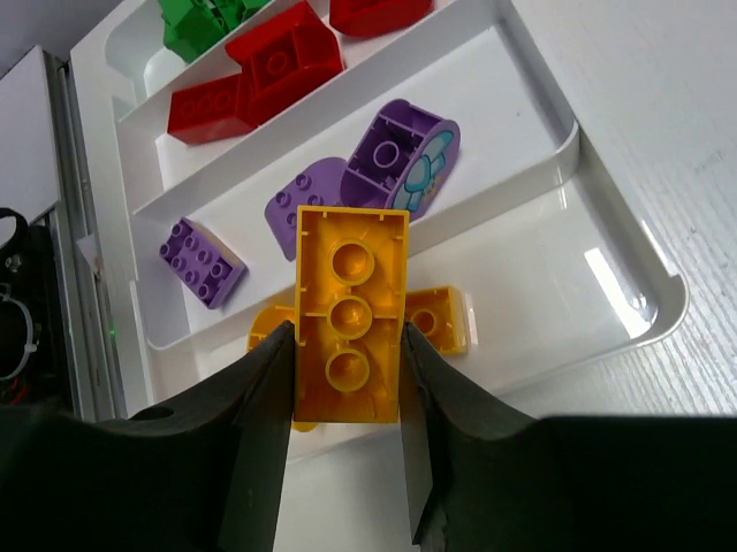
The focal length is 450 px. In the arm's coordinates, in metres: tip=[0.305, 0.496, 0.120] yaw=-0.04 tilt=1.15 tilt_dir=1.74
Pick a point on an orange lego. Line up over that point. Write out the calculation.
Orange lego: pixel (349, 311)
Where the gripper would land: (349, 332)
Error right in the picture: about 0.008 m
Error up in the picture: about 0.004 m
Picture right, in the arm's axes = (cos(yaw), sin(yaw)) = (cos(-0.04), sin(-0.04)) = (0.999, -0.040)
Picture up, in the arm's axes = (-sin(yaw), cos(yaw)) = (0.040, 0.999)
Move = error right * picture right + error up * picture up = 0.008 * (0.999, -0.040) + 0.004 * (0.040, 0.999) = (0.008, 0.004) m
Target = tip + move = (0.305, 0.496) + (0.008, 0.004) = (0.313, 0.500) m
Distance to move = sqrt(0.008^2 + 0.004^2) = 0.009 m
Lined up already (within 0.02 m)? 0.009 < 0.02, so yes
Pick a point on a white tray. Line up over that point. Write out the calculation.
White tray: pixel (645, 288)
Where the gripper would land: (349, 332)
Error right in the picture: about 0.098 m
Error up in the picture: about 0.025 m
Picture right, in the arm's axes = (cos(yaw), sin(yaw)) = (cos(-0.04), sin(-0.04)) = (0.999, -0.040)
Picture up, in the arm's axes = (-sin(yaw), cos(yaw)) = (0.040, 0.999)
Move = error right * picture right + error up * picture up = 0.098 * (0.999, -0.040) + 0.025 * (0.040, 0.999) = (0.099, 0.021) m
Target = tip + move = (0.305, 0.496) + (0.099, 0.021) = (0.404, 0.517) m
Distance to move = sqrt(0.099^2 + 0.021^2) = 0.101 m
Lined up already (within 0.02 m)? 0.101 >= 0.02, so no
